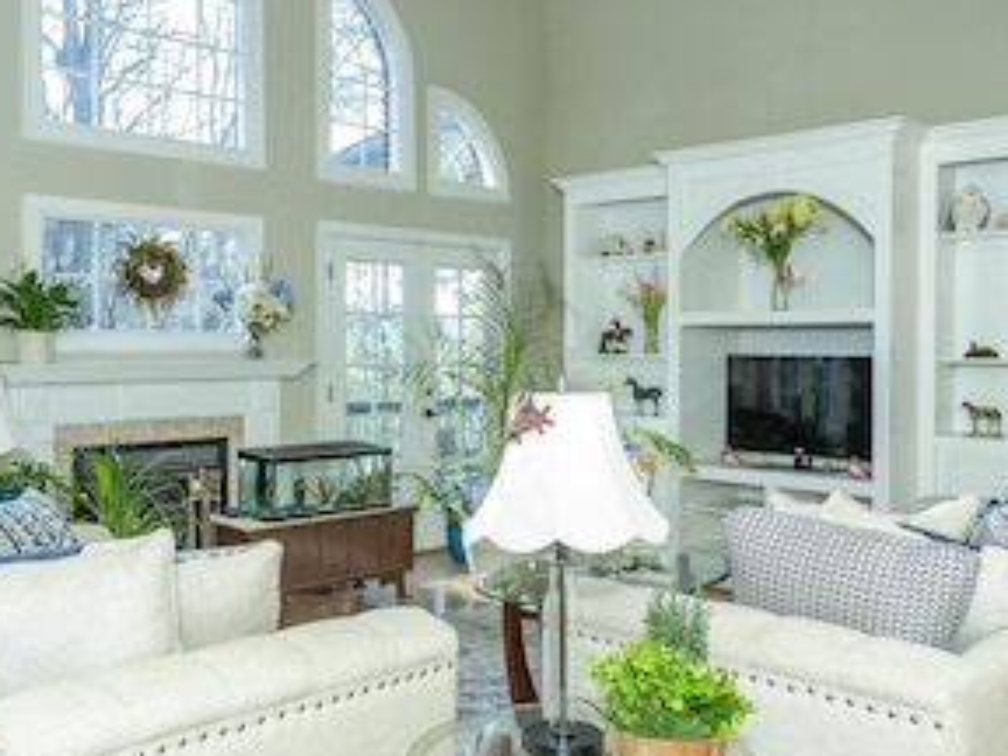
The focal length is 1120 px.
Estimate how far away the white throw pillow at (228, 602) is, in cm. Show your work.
Endpoints: (227, 546), (227, 644)
Real size: about 20.2 cm
Size in pixels = 644 - 546 = 98 px
Depth = focal length * real size / size in pixels = 1120 * 20.2 / 98 = 230.9 cm
